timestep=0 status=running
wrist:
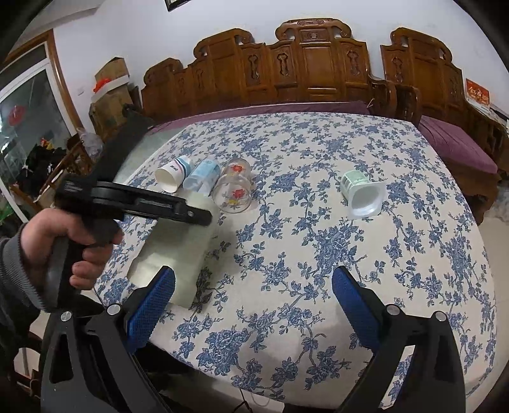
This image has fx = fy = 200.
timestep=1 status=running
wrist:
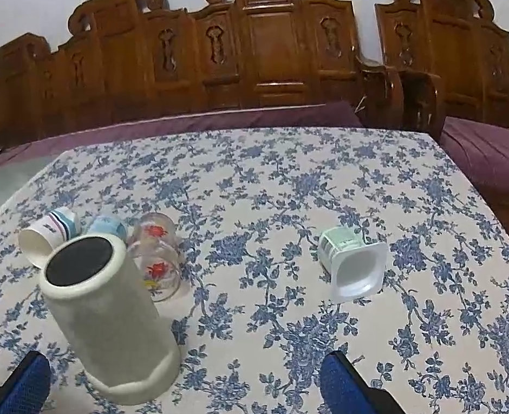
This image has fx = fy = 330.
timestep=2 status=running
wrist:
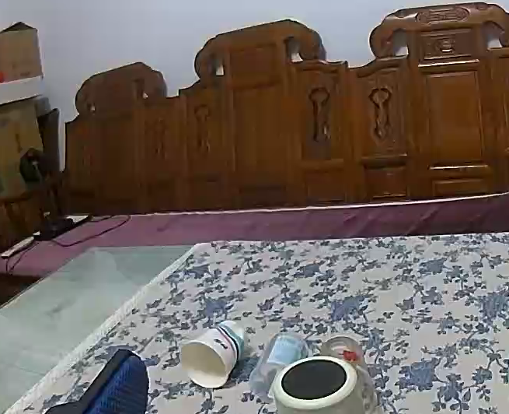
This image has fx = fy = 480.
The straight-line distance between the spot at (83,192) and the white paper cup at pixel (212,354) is 72.1 in.
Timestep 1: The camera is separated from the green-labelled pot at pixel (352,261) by 12.4 in.
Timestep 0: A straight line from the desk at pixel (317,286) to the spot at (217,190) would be 8.7 in long.
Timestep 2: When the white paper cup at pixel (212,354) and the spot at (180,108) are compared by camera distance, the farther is the spot at (180,108).
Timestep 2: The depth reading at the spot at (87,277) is 43.5 in.
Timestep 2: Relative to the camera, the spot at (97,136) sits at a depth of 85.1 in.
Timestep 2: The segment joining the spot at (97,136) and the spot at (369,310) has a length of 70.5 in.
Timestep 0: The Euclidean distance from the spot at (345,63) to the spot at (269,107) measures 24.9 in.
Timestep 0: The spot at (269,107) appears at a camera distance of 46.4 in.
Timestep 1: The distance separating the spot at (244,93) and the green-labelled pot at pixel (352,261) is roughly 47.4 in.
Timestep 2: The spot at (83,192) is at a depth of 87.6 in.
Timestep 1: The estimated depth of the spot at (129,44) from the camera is 53.8 in.
